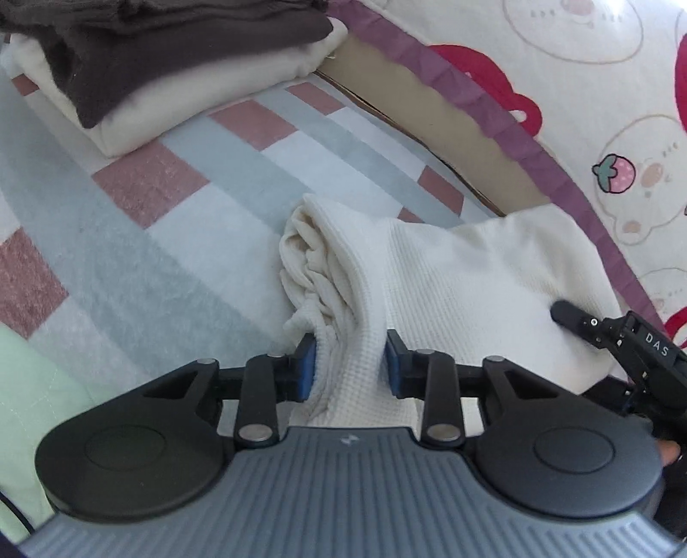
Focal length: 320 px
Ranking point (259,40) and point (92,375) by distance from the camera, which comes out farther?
point (259,40)
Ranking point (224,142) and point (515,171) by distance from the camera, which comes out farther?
point (515,171)
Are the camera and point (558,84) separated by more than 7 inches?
yes
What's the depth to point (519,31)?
11.3 inches
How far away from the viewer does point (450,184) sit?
16.4 inches
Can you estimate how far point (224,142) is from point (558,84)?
16.4 inches
